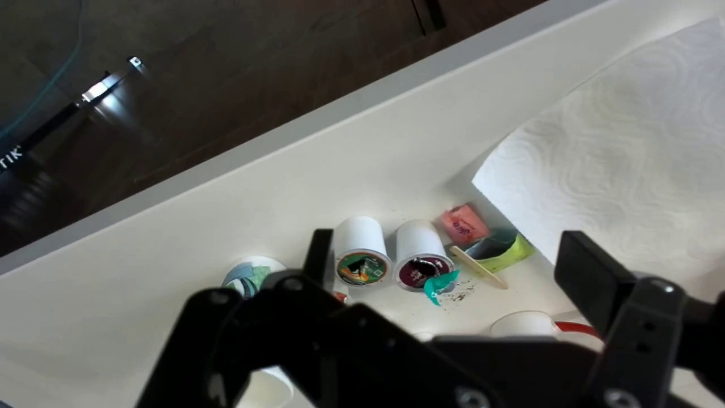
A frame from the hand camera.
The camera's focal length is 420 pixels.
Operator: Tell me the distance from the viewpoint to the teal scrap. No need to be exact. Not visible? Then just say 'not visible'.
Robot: The teal scrap appears at a camera distance of 13 inches.
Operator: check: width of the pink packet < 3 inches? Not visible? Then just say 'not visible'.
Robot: Yes
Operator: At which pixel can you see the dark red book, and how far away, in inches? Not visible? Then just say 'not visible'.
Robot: not visible
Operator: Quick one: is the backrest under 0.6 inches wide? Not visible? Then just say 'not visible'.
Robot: not visible
